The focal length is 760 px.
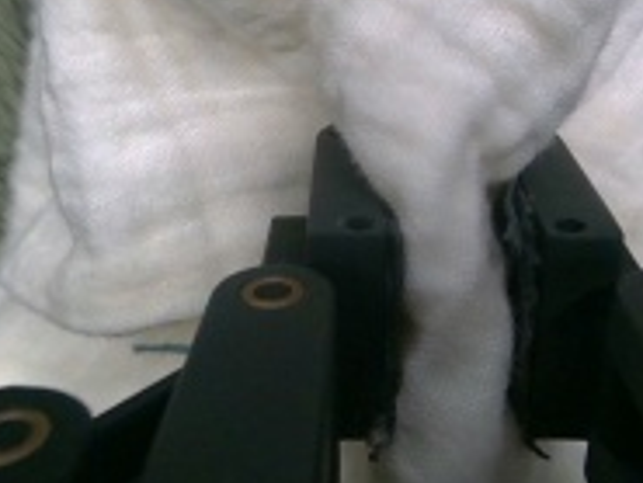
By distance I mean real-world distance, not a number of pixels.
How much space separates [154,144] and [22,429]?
58 millimetres

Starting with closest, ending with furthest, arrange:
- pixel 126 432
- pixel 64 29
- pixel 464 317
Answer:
pixel 126 432 < pixel 464 317 < pixel 64 29

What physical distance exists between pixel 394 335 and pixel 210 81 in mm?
50

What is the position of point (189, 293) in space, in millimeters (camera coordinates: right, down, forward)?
(-20, 8, 120)

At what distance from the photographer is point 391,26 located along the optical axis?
9.3 cm

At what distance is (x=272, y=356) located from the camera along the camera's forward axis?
0.069 m

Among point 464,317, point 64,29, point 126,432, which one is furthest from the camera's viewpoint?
point 64,29

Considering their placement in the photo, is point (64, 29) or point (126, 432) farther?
point (64, 29)

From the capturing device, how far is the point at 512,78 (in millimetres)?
92

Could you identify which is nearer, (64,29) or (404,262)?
(404,262)

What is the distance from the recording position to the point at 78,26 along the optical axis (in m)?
0.113

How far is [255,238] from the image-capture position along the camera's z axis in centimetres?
11.9

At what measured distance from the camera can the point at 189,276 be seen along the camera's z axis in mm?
119

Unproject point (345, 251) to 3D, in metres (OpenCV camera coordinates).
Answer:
(0.003, 0.001, 0.084)

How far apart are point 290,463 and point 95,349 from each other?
0.246 ft

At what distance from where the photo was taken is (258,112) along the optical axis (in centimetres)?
11.6

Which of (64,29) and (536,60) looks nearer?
(536,60)

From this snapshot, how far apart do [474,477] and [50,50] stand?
86mm

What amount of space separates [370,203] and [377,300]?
12 mm

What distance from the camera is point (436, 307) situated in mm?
91

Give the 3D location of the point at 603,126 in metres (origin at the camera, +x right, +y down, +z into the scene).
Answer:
(0.042, -0.017, 0.109)

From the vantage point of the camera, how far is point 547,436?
0.297 feet

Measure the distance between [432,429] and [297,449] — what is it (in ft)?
0.130
